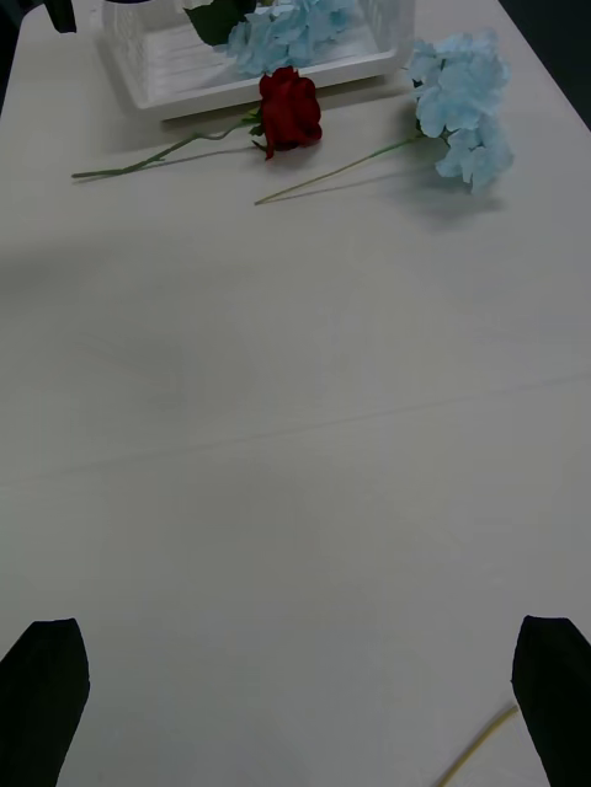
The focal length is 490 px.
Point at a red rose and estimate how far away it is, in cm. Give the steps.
Location: (291, 107)
Edge pixels: (261, 115), (319, 106)
Size in the image = sqrt((319 - 261)^2 + (115 - 106)^2) = 59 px
True size ≈ 6.8 cm
Distance from the camera = focal length * true size / size in the image = 490 * 6.8 / 59 = 56.5 cm
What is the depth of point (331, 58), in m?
0.636
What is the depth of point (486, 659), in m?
0.321
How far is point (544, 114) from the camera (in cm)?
55.9
